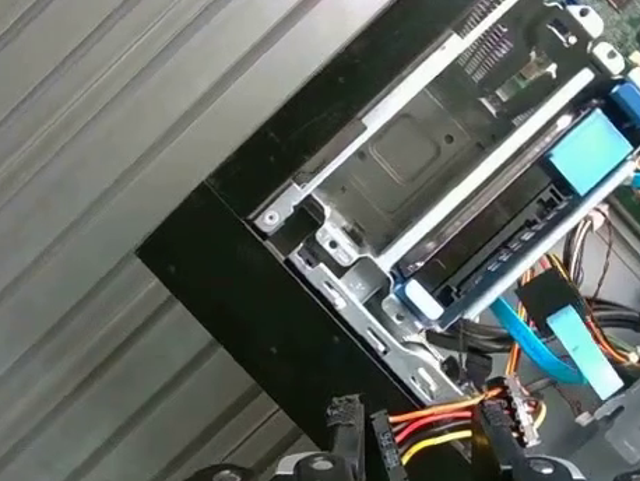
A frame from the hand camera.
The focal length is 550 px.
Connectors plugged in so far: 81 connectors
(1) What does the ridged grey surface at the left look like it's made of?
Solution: Metal, or something similar
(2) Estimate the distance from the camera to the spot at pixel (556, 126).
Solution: 201 millimeters
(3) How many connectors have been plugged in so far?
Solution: So far, 81 connectors have been plugged in.
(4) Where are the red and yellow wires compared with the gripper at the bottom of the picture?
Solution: The red and yellow wires run between the gripper's two fingers.
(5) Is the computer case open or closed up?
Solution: Open, insides showing
